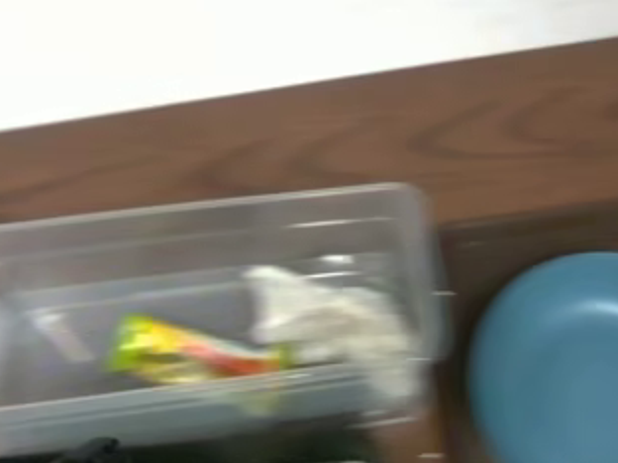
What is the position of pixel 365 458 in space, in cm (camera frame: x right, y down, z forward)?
(3.9, 15.5, 43.5)

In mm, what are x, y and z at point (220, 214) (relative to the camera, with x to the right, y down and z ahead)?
(-59, -12, 465)

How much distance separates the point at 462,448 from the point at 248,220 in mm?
218

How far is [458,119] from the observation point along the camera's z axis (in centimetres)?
60.4

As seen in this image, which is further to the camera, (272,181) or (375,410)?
(272,181)

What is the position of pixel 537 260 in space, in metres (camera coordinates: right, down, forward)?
(0.187, 0.023, 0.505)

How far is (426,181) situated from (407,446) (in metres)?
0.236

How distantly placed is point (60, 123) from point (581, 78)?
51.2 cm

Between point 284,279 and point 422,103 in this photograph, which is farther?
point 422,103

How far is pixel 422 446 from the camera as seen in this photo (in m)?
0.436

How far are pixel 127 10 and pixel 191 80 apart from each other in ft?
0.283

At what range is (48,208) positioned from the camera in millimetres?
602

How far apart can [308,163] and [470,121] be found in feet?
0.523

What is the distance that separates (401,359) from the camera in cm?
37.2

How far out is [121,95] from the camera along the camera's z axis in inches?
25.22

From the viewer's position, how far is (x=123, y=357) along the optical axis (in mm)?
488

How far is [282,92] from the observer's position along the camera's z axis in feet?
2.135

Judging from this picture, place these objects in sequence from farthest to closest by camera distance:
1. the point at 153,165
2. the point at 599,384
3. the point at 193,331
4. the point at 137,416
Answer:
the point at 153,165 > the point at 193,331 > the point at 599,384 > the point at 137,416

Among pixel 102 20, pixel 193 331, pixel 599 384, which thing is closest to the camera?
pixel 599 384

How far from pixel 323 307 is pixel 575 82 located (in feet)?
1.174

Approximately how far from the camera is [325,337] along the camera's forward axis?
46.1cm

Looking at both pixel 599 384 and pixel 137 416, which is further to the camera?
pixel 599 384

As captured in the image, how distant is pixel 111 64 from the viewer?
2.005 feet
